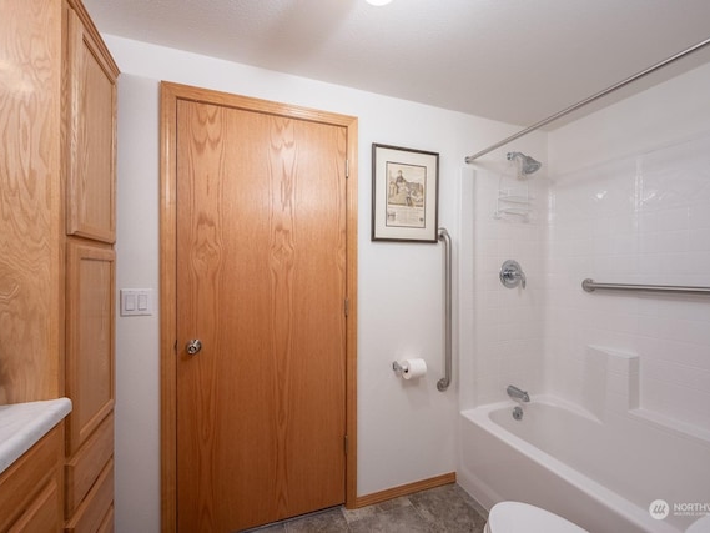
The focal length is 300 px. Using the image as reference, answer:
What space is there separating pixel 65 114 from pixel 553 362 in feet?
9.14

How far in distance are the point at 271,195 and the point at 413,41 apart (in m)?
0.92

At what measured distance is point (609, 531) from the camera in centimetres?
113

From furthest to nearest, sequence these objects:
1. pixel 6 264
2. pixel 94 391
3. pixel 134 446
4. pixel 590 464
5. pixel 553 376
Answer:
pixel 553 376
pixel 590 464
pixel 134 446
pixel 94 391
pixel 6 264

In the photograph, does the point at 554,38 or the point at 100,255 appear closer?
the point at 100,255

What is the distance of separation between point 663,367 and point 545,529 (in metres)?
1.16

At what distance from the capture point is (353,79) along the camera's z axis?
158cm

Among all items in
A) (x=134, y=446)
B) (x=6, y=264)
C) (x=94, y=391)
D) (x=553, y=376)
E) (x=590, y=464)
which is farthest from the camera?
(x=553, y=376)

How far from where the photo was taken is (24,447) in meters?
0.68

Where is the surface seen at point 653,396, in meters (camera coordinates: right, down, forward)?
(1.57, 0.69, 1.65)

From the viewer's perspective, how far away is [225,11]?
1.15 metres

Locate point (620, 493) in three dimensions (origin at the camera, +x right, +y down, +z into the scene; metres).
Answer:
(1.40, 1.20, 1.64)

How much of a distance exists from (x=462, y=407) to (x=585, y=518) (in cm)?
74

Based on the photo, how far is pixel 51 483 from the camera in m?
0.80

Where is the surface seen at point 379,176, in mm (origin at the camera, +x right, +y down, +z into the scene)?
(136, -500, 1697)

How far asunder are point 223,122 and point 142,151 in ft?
1.21

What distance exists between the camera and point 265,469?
149 centimetres

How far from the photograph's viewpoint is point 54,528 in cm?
79

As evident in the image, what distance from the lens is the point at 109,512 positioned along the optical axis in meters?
1.12

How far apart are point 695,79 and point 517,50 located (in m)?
0.94

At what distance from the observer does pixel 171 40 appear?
51.0 inches

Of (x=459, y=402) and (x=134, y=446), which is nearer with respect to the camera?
(x=134, y=446)
